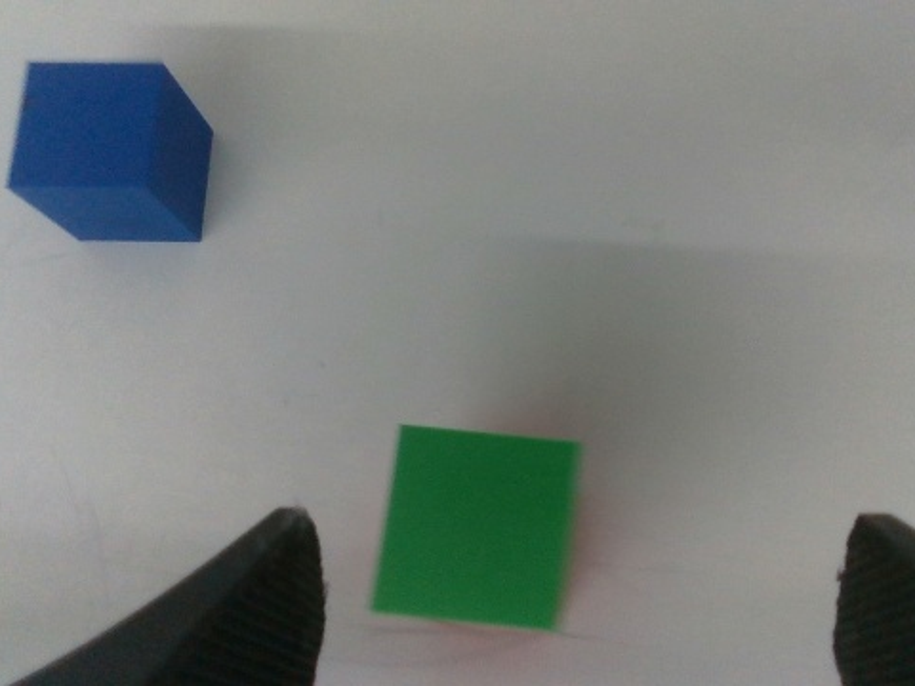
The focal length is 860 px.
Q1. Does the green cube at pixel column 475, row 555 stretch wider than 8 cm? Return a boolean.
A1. False

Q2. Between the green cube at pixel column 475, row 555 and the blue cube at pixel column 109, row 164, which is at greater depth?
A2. blue cube

